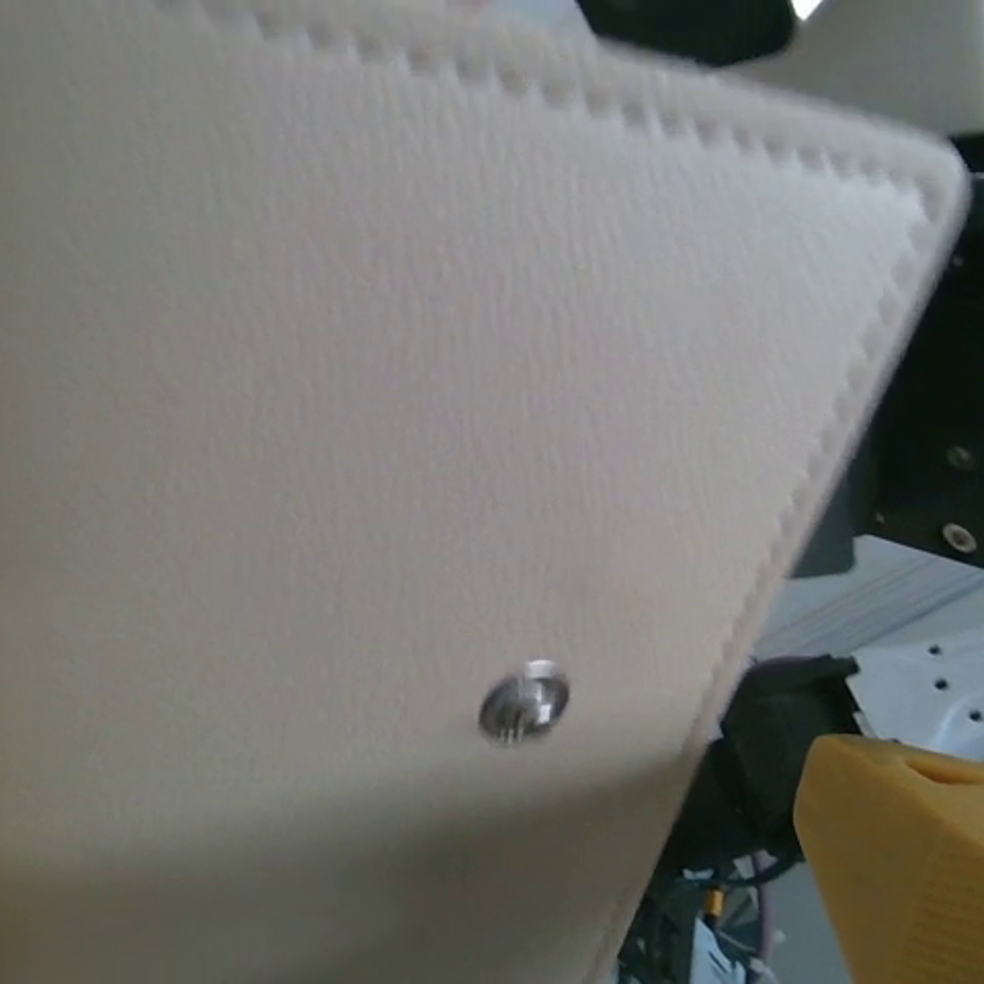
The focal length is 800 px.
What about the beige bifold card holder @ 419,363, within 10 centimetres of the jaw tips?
Yep
